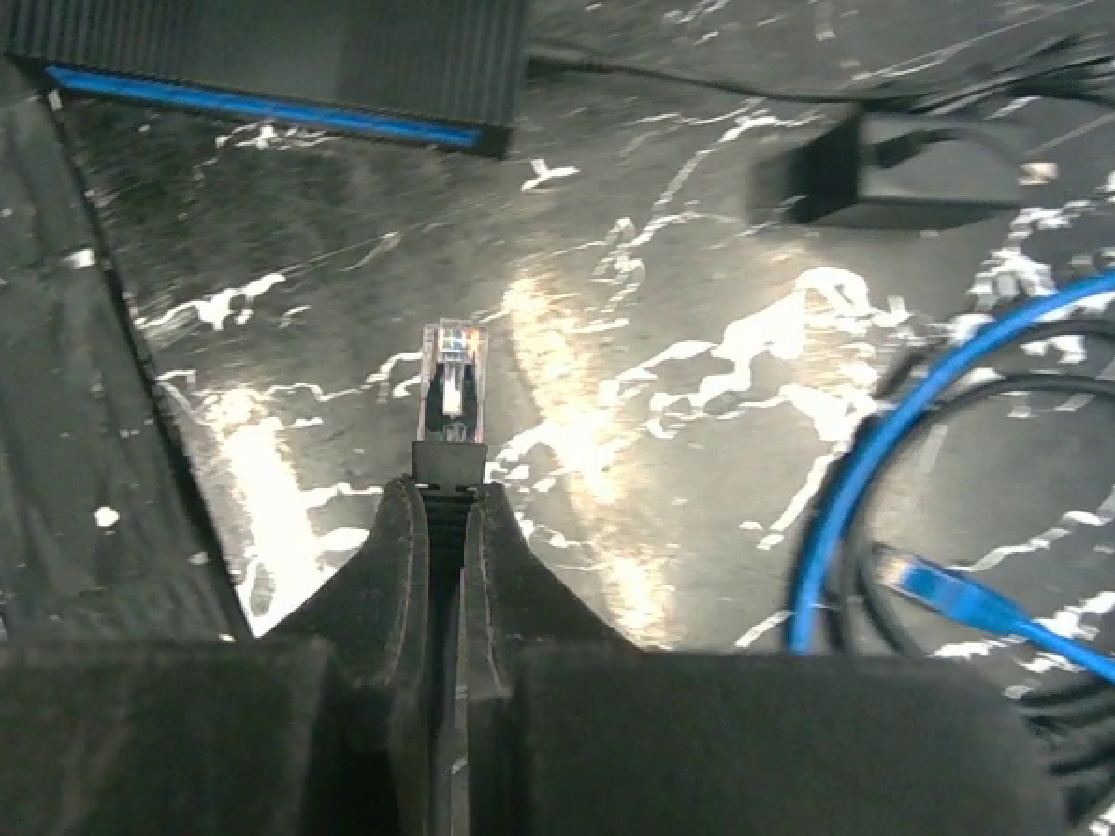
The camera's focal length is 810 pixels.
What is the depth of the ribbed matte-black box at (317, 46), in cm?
21.4
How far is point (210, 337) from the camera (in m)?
0.24
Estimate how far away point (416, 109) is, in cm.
21.9
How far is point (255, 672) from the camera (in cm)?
3.3
